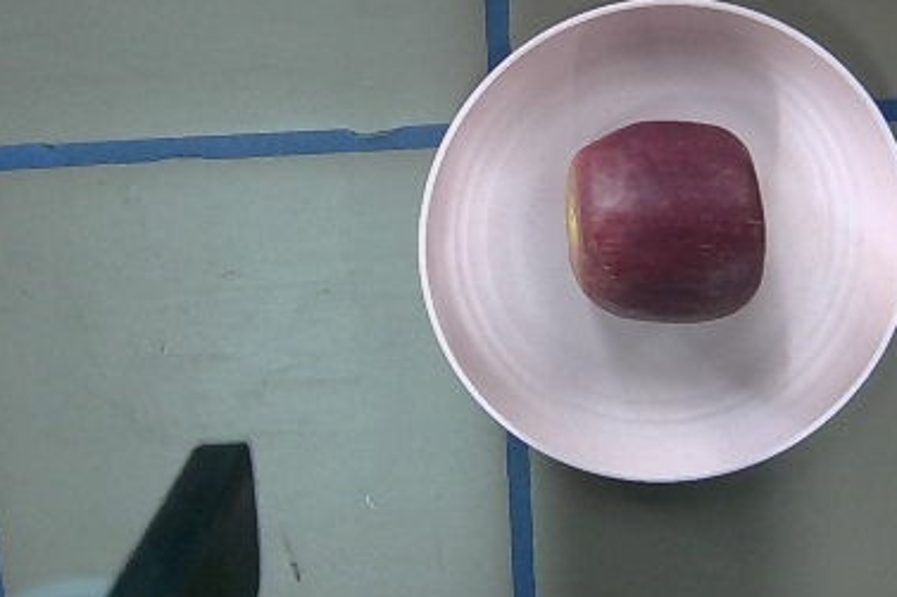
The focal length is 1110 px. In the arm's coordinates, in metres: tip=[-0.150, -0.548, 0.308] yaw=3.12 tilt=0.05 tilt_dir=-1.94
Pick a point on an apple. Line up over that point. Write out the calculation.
Apple: pixel (665, 203)
Spot straight below the gripper: (540, 177)
Offset right in the image ≈ 0.041 m
Offset up in the image ≈ 0.000 m
Image right, in the arm's axes = (cos(yaw), sin(yaw)) = (cos(3.12), sin(3.12)) = (-1.000, 0.022)
Image up, in the arm's axes = (-sin(yaw), cos(yaw)) = (-0.022, -1.000)
Move = offset right · image right + offset up · image up = 0.041 · (-1.000, 0.022) + 0.000 · (-0.022, -1.000) = (-0.041, 0.001) m
New position = tip + move = (-0.150, -0.548) + (-0.041, 0.001) = (-0.191, -0.547) m
Distance to move = √((-0.041)² + 0.001²) = 0.041 m
Lined up to begin with (within 0.02 m)? 0.041 ≥ 0.02, so no
